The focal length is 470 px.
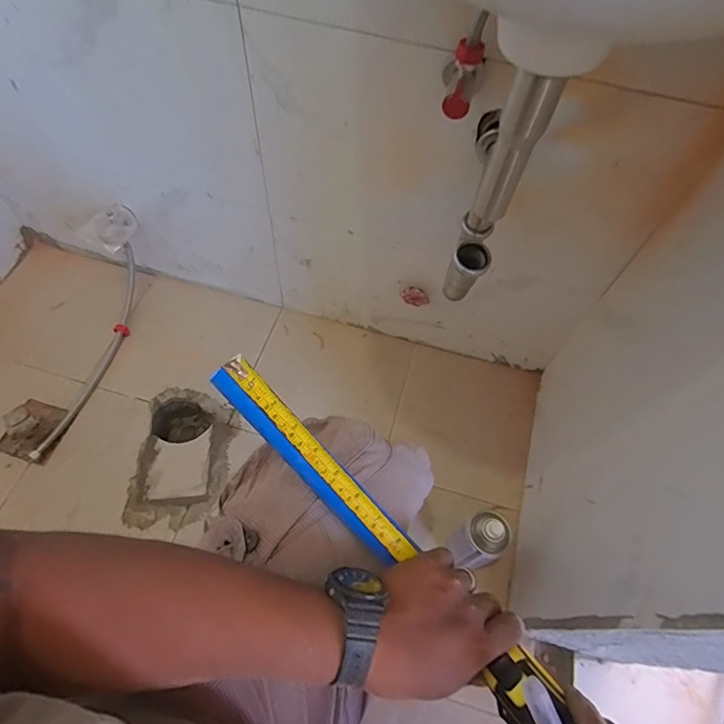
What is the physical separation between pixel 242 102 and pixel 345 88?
0.147m

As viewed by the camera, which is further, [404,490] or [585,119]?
[585,119]

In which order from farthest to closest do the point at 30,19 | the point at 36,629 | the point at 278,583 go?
1. the point at 30,19
2. the point at 278,583
3. the point at 36,629

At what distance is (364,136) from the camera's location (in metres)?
0.624

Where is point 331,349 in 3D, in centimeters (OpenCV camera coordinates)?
(-6.3, -2.7, 97.7)

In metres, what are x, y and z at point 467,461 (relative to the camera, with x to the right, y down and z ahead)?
(0.196, 0.186, 0.874)

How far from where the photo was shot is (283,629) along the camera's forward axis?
0.299 m

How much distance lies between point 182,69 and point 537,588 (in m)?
0.855

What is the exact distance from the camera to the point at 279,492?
41.8cm

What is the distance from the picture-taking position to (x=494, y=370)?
38.36 inches

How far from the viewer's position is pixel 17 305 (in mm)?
993

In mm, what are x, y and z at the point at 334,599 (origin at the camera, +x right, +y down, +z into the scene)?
(-19, 163, 322)

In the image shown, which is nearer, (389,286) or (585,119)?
(585,119)

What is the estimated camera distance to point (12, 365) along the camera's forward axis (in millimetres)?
931

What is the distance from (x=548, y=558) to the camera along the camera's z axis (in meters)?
0.662

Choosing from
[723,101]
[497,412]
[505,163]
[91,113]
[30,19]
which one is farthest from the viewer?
[497,412]

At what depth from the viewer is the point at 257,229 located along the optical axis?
2.742ft

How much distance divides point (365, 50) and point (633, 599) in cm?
63.5

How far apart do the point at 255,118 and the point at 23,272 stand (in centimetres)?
73.2

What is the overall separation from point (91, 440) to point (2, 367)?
257 millimetres

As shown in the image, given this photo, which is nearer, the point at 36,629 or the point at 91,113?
the point at 36,629

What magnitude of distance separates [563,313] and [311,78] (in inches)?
20.70

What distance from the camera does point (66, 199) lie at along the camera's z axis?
0.916 meters
